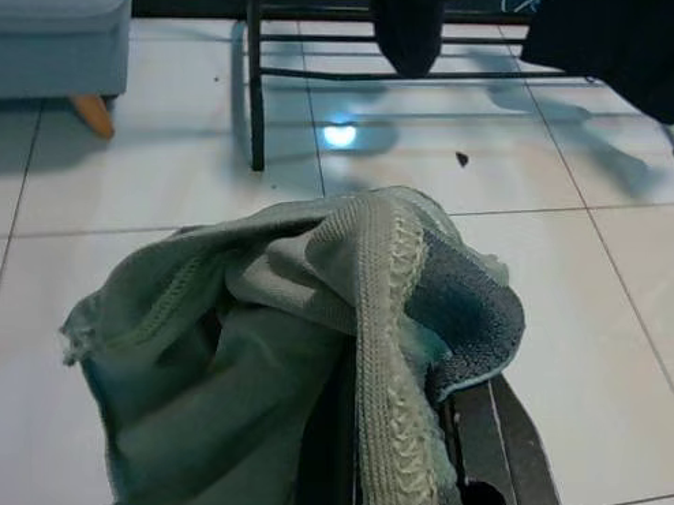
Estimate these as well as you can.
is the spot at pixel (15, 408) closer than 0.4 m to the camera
no
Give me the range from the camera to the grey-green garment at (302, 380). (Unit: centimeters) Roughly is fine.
Roughly 11 cm.
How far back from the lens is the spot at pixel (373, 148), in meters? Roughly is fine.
Depth: 1.10 m.
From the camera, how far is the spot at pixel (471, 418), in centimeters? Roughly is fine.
Estimated at 7 cm.
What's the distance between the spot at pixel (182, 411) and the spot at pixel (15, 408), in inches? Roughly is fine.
Best guess: 31 in.
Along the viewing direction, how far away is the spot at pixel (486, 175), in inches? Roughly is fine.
I'd estimate 43 in.
